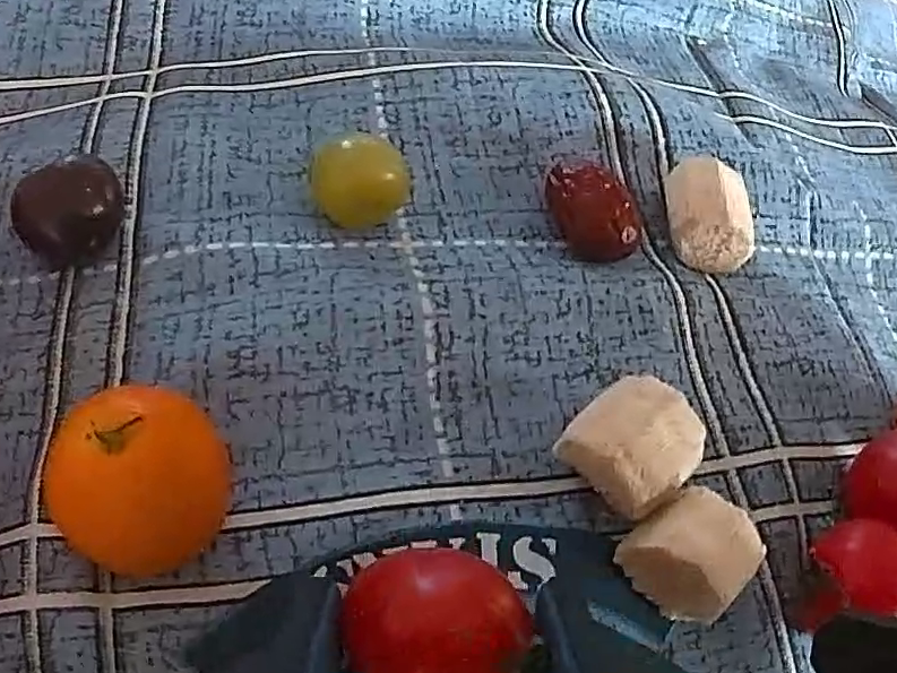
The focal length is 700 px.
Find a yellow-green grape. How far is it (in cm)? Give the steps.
Position in the image: (358, 180)
Edge pixels: (311, 198), (407, 164)
Size in the image = √((407 − 311)² + (198 − 164)²) = 102 px
Actual size ≈ 2.5 cm
Distance from the camera = focal length × actual size / size in the image = 700 × 2.5 / 102 = 17.2 cm
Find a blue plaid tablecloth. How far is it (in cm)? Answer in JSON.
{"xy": [269, 309], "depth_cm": 15.6}
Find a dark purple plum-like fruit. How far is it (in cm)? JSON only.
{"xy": [67, 210], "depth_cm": 14.5}
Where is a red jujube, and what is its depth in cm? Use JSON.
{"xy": [591, 210], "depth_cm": 17.2}
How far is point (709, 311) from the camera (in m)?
0.18
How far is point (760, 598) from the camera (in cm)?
14.2
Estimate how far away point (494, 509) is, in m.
0.14
